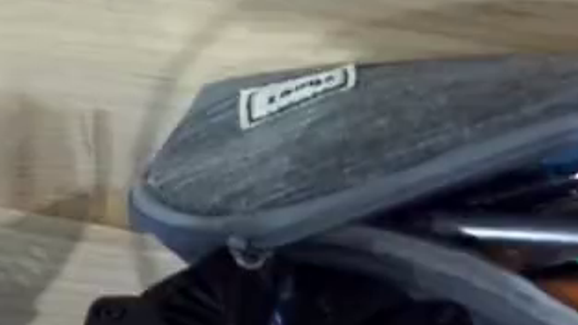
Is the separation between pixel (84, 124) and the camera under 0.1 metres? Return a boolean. false
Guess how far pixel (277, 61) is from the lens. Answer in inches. 9.8 inches
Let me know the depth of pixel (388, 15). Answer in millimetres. 243 millimetres
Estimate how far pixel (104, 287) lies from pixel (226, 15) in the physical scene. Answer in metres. 0.117 metres
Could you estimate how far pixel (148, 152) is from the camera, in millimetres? 259 millimetres
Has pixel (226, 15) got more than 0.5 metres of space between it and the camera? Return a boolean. false
